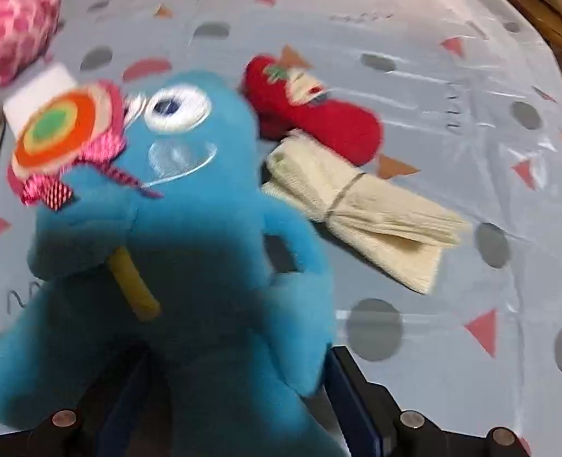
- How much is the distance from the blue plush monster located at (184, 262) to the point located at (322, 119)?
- 115 mm.
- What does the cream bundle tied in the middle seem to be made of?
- fabric
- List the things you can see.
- blue plush toy, red soft item, folded cream cloth, round multicoloured object, patterned table cover, gripper fingers
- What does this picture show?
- A big blue plush toy lies on a grey patterned cloth beside a small red soft item, a tied cream cloth and a round multicoloured object, with dark gripper fingers at the bottom edge.
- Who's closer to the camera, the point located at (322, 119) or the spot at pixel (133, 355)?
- The spot at pixel (133, 355).
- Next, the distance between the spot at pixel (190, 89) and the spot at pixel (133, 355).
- 103 mm.
